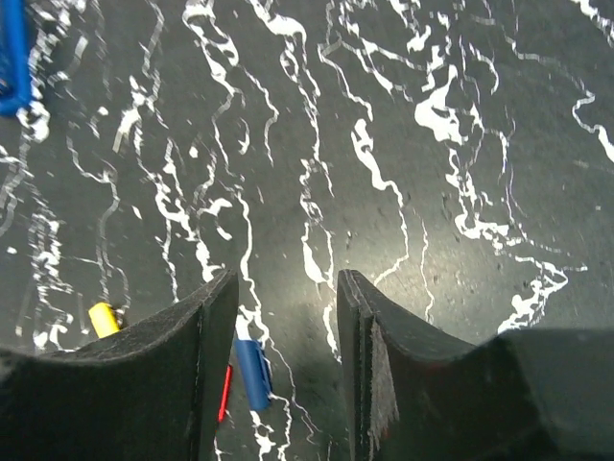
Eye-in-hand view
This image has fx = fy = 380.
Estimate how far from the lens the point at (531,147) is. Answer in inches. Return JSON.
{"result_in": 9}
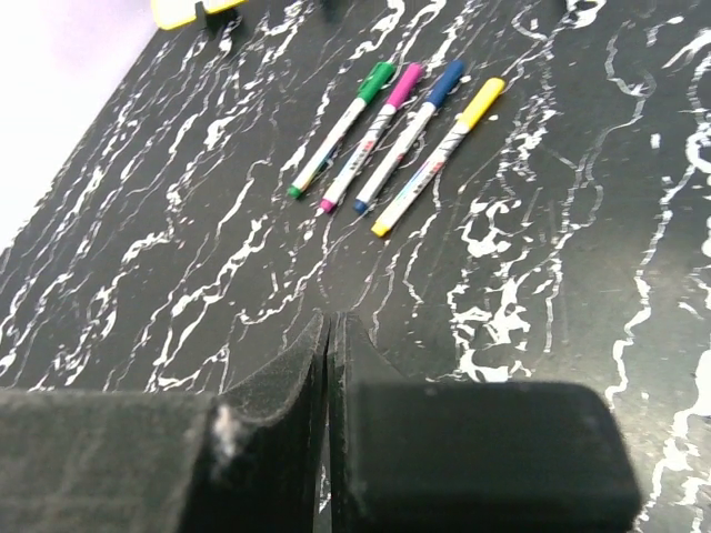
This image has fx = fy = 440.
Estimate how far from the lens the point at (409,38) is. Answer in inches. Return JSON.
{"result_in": 15}
